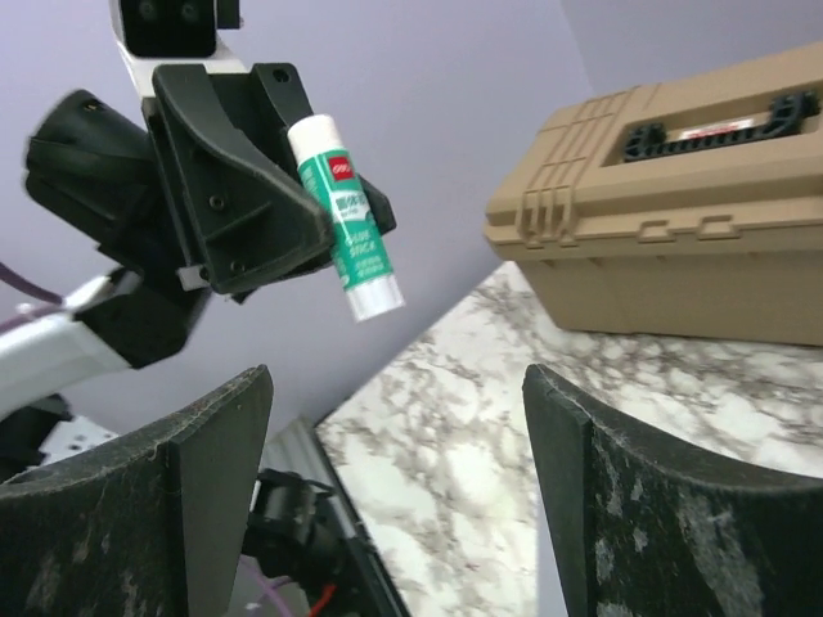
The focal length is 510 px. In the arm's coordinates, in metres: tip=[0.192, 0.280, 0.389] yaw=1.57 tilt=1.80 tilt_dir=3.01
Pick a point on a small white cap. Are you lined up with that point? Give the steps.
Small white cap: at (315, 135)
Spot straight below the gripper: below the image
Gap right in the image ≈ 0.001 m
Gap up in the image ≈ 0.064 m
Image right, in the arm's axes = (cos(yaw), sin(yaw)) = (cos(1.57), sin(1.57)) = (0.001, 1.000)
Image up, in the arm's axes = (-sin(yaw), cos(yaw)) = (-1.000, 0.001)
Move = gap right * image right + gap up * image up = 0.001 * (0.001, 1.000) + 0.064 * (-1.000, 0.001) = (-0.064, 0.001) m
New position = tip + move = (0.192, 0.280) + (-0.064, 0.001) = (0.128, 0.281) m
Distance to move = sqrt((-0.064)^2 + 0.001^2) = 0.064 m
Lined up (within 0.02 m)? 0.064 >= 0.02, so no
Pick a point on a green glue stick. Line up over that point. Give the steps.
Green glue stick: at (327, 172)
Spot straight below the gripper: below the image
Gap right in the image ≈ 0.000 m
Gap up in the image ≈ 0.056 m
Image right, in the arm's axes = (cos(yaw), sin(yaw)) = (cos(1.57), sin(1.57)) = (0.001, 1.000)
Image up, in the arm's axes = (-sin(yaw), cos(yaw)) = (-1.000, 0.001)
Move = gap right * image right + gap up * image up = 0.000 * (0.001, 1.000) + 0.056 * (-1.000, 0.001) = (-0.056, 0.000) m
New position = tip + move = (0.192, 0.280) + (-0.056, 0.000) = (0.136, 0.280) m
Distance to move = sqrt((-0.056)^2 + 0.000^2) = 0.056 m
Lined up before moving (within 0.02 m)? 0.056 >= 0.02, so no
